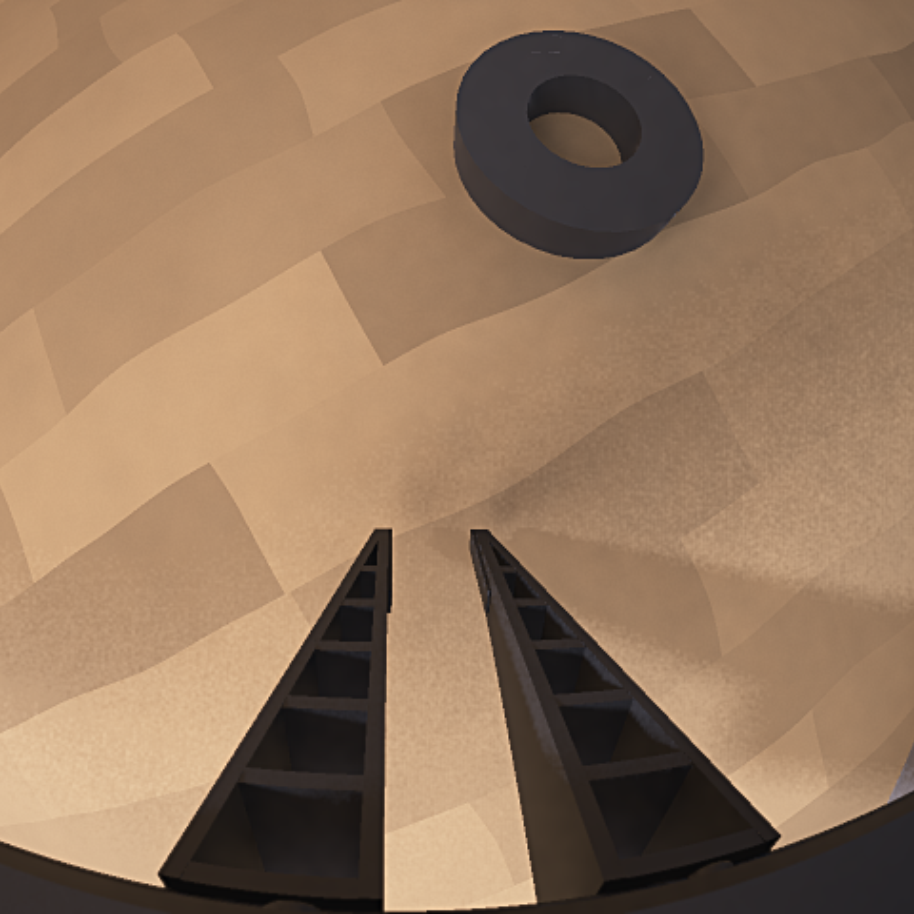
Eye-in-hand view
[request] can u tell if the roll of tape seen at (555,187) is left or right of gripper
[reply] Right
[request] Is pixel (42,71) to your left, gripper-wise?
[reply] Yes
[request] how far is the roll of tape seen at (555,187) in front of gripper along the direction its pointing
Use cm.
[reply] 2.0 cm
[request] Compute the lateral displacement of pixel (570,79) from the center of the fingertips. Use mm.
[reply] 41 mm right
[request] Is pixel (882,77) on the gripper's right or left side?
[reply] Right
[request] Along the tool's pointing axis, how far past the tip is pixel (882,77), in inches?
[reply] 2.5 in
